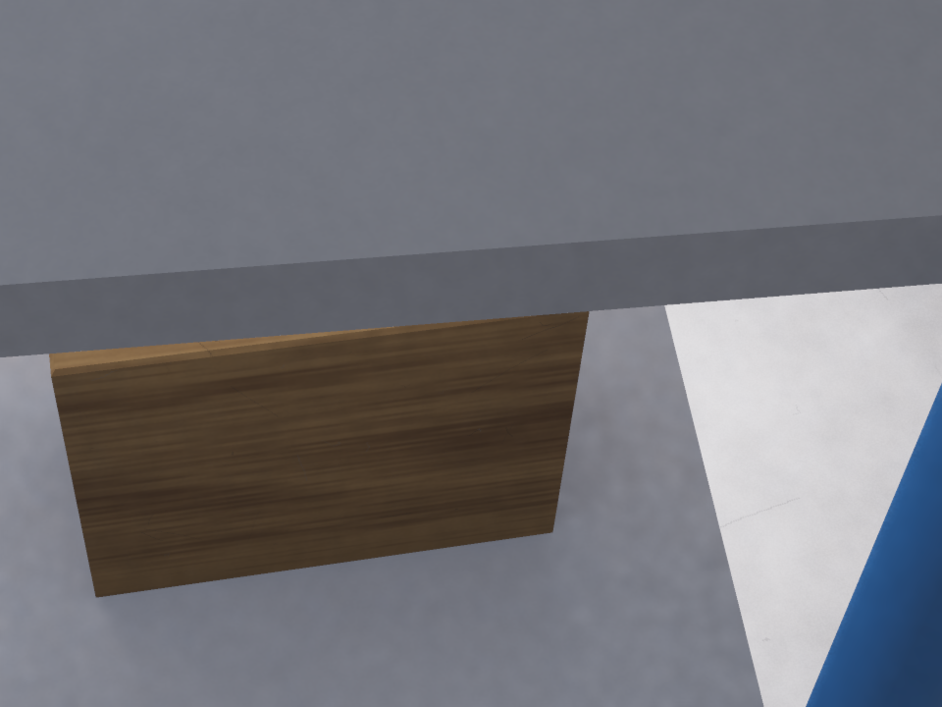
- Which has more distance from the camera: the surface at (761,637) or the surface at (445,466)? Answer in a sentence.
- Between the surface at (445,466) and the surface at (761,637), the object deeper in the scene is the surface at (761,637).
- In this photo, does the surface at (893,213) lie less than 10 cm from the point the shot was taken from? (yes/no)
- no
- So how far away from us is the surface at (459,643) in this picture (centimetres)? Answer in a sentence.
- In camera coordinates, the surface at (459,643) has a depth of 37.7 cm.
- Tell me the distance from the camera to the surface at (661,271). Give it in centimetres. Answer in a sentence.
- In this image, the depth of the surface at (661,271) is roughly 20.9 cm.
